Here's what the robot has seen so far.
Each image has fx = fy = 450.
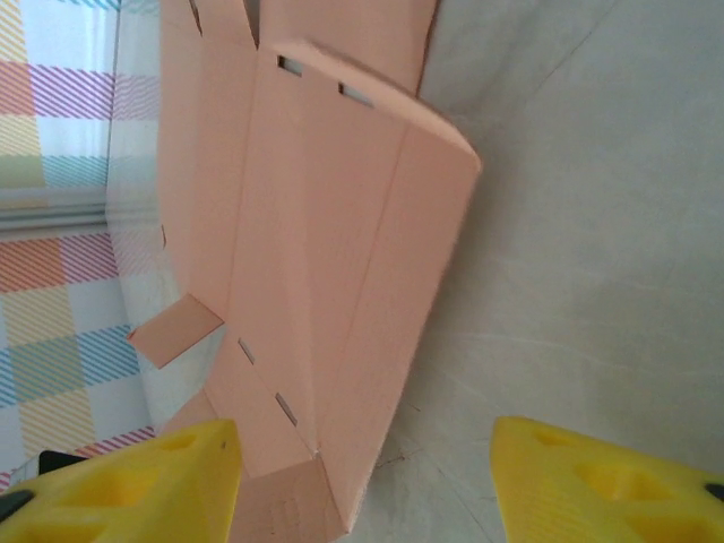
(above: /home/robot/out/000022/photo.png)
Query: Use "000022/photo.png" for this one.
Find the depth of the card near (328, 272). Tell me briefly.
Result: 6.9in, roughly.
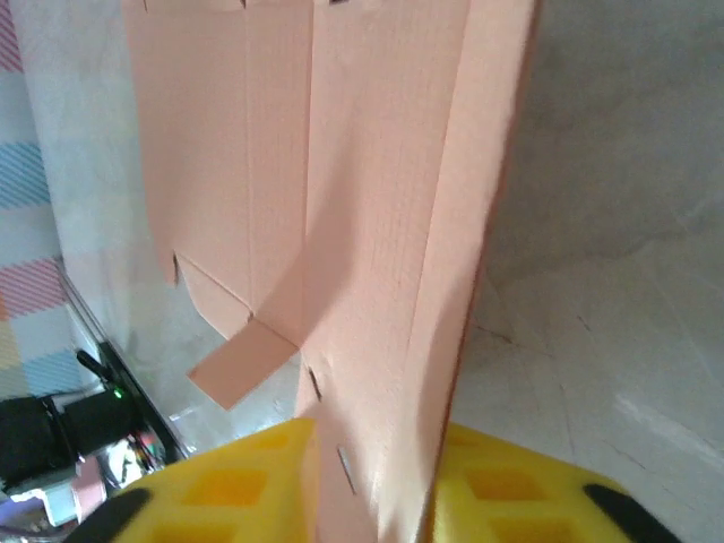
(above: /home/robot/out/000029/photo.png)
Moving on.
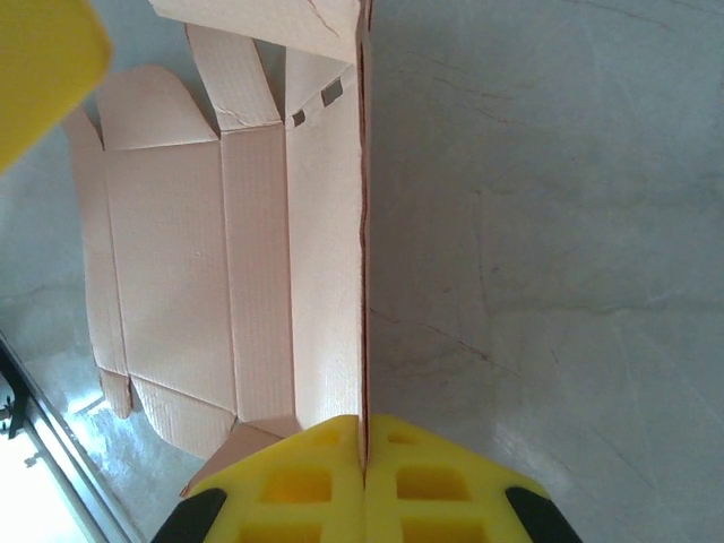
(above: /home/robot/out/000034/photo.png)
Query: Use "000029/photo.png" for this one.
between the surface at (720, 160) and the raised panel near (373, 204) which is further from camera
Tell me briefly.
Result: The raised panel near (373, 204) is more distant.
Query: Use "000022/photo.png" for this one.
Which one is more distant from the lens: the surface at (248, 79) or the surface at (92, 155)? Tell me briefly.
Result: Looks like the surface at (92, 155).
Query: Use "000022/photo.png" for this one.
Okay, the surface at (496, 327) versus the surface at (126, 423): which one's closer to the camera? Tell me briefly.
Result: That's the surface at (496, 327).
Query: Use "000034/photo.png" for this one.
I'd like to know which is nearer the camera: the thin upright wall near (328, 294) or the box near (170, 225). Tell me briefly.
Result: The thin upright wall is in front.
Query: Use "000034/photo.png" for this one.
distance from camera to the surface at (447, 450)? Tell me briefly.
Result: Around 2.9in.
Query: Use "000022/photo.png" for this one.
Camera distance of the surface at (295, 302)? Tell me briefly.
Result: That's 7.8in.
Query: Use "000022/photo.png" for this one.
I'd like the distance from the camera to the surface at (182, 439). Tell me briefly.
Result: Close to 3.2in.
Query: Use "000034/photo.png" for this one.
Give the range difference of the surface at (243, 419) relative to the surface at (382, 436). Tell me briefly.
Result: Around 6.0in deeper.
